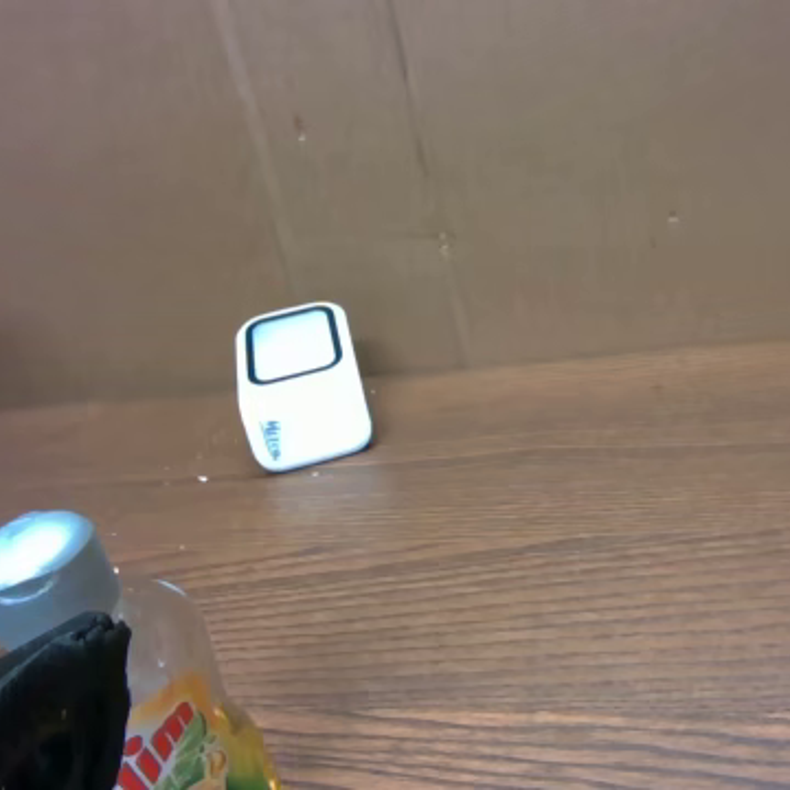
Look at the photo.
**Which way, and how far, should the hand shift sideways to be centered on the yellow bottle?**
0.12m to the left

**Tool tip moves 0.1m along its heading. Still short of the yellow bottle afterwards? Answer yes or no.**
no

